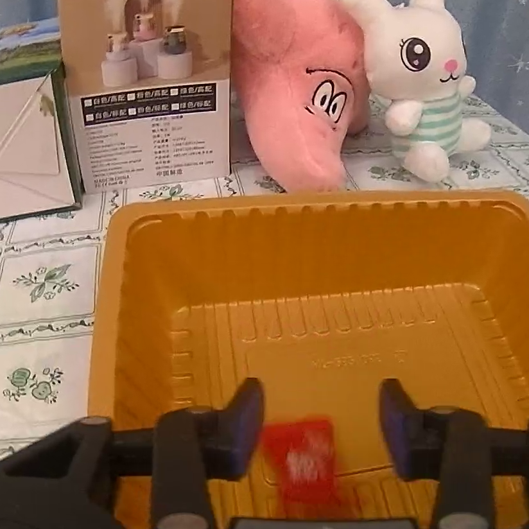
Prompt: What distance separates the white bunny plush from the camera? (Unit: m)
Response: 0.359

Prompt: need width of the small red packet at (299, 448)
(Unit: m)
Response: 0.029

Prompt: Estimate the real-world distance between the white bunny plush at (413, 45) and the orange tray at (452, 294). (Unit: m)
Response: 0.205

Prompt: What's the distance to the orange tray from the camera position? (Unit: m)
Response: 0.328

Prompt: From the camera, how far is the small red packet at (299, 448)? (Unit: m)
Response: 0.211

